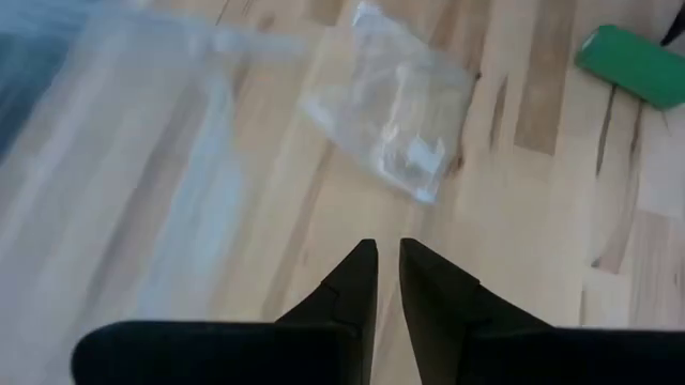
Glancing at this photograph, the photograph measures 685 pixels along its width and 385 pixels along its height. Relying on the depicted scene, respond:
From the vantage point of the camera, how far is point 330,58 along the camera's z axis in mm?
384

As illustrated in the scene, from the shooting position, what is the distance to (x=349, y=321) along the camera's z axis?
0.197 feet

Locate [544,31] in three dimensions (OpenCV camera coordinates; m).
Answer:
(0.232, -0.192, 0.400)

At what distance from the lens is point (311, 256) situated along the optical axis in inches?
12.80

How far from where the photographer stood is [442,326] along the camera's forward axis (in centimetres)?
6.5

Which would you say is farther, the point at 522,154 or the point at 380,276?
the point at 522,154

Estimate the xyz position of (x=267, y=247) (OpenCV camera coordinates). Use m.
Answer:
(-0.074, 0.048, 0.326)

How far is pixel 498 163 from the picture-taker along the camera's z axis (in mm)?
355

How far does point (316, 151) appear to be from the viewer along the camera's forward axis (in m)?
0.354

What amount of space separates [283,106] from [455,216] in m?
0.210

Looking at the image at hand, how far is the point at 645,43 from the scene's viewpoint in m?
0.350

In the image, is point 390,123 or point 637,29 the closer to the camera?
point 390,123

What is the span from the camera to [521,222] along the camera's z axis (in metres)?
0.338

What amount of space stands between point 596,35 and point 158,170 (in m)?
0.473

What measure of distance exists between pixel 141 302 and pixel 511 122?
404mm

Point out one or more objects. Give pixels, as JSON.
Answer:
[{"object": "crinkly clear wrapper", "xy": [391, 102]}]

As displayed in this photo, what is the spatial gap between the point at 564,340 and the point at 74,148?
43.8 cm
